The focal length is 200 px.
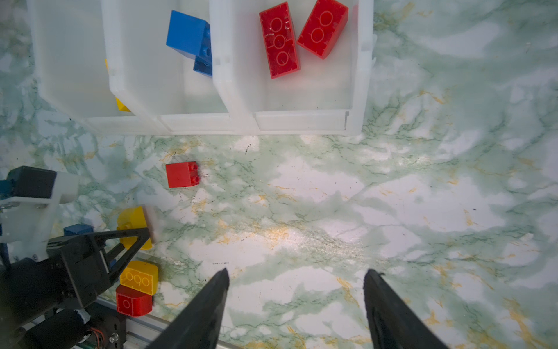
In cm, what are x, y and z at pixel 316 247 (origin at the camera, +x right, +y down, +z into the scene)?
(3.0, 9.0, 24.4)

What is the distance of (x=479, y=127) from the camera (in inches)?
7.62

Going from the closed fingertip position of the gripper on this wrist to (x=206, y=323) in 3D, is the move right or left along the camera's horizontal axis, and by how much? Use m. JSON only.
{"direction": "left", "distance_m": 0.032}

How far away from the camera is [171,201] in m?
0.291

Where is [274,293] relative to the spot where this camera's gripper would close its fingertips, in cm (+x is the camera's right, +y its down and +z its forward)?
(-2.4, 10.6, 17.0)

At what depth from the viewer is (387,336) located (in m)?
0.075

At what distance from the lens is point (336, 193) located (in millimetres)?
232

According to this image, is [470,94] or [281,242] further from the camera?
[281,242]

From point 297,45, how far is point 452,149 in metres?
0.196

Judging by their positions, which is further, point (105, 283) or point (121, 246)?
point (121, 246)

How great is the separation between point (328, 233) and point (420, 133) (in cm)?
14.6

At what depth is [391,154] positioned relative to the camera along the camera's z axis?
215 mm

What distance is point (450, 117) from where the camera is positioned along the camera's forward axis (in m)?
0.198

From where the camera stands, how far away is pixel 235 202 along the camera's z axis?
0.265 meters

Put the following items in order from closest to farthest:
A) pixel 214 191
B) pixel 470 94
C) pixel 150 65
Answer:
pixel 470 94, pixel 150 65, pixel 214 191

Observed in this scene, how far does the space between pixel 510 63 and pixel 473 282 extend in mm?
209

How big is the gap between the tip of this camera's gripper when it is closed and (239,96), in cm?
14.7

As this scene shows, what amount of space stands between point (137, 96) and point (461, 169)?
34.2cm

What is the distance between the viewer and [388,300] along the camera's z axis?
0.073m

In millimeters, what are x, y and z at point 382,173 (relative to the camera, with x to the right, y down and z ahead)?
(99, 3, 219)

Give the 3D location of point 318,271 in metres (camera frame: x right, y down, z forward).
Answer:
(0.032, 0.119, 0.247)

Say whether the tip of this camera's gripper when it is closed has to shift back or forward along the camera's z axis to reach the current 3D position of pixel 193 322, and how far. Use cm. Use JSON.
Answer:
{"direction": "back", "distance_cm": 3.2}

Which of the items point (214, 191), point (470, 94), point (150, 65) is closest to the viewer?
point (470, 94)

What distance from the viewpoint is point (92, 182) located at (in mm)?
324

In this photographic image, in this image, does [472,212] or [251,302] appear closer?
[472,212]

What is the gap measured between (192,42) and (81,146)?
291 millimetres

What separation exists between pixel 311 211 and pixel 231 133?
12.9 centimetres
